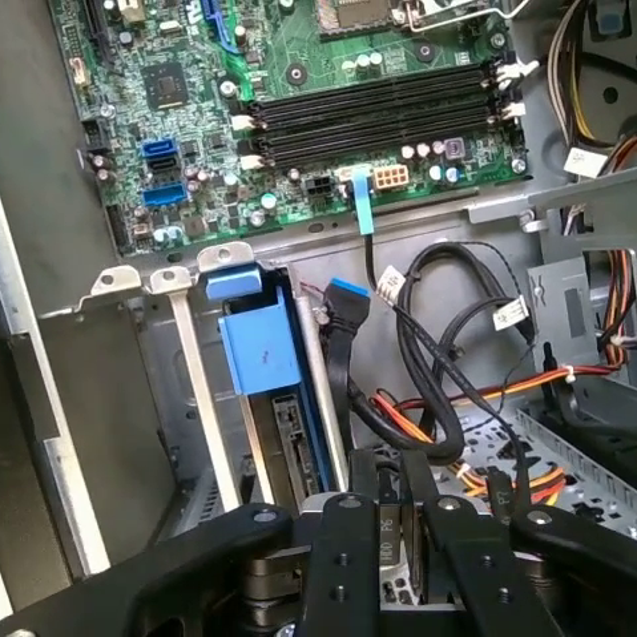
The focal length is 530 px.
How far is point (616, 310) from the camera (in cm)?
31.2
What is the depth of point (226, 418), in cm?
32.4
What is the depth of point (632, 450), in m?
0.24
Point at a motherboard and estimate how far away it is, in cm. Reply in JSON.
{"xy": [241, 117], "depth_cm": 27.5}
